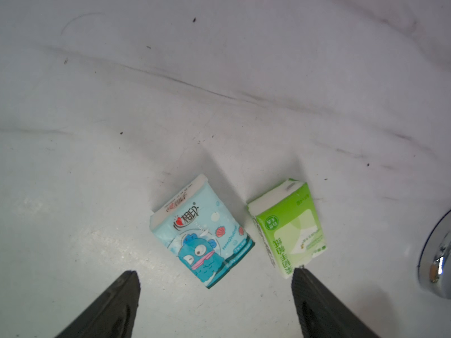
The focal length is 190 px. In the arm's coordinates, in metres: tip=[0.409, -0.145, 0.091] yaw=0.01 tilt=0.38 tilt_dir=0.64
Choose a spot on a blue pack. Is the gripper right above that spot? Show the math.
Blue pack: pixel (194, 226)
Where the gripper would land: (188, 228)
Offset right in the picture: about 0.004 m
Offset up in the picture: about 0.001 m
Picture right, in the arm's axes = (cos(yaw), sin(yaw)) = (cos(0.01), sin(0.01)) = (1.000, 0.010)
Picture up, in the arm's axes = (-sin(yaw), cos(yaw)) = (-0.010, 1.000)
Move = offset right * picture right + offset up * picture up = 0.004 * (1.000, 0.010) + 0.001 * (-0.010, 1.000) = (0.004, 0.001) m
Target = tip + move = (0.409, -0.145) + (0.004, 0.001) = (0.413, -0.144) m
Distance to move = sqrt(0.004^2 + 0.001^2) = 0.004 m
Lined up (within 0.02 m)? 0.004 < 0.02, so yes
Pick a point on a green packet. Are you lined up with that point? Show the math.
Green packet: pixel (282, 211)
Where the gripper would land: (188, 228)
Offset right in the picture: about 0.079 m
Offset up in the picture: about 0.001 m
Picture right, in the arm's axes = (cos(yaw), sin(yaw)) = (cos(0.01), sin(0.01)) = (1.000, 0.010)
Picture up, in the arm's axes = (-sin(yaw), cos(yaw)) = (-0.010, 1.000)
Move = offset right * picture right + offset up * picture up = 0.079 * (1.000, 0.010) + 0.001 * (-0.010, 1.000) = (0.079, 0.002) m
Target = tip + move = (0.409, -0.145) + (0.079, 0.002) = (0.488, -0.143) m
Distance to move = sqrt(0.079^2 + 0.002^2) = 0.079 m
Lined up (within 0.02 m)? 0.079 >= 0.02, so no
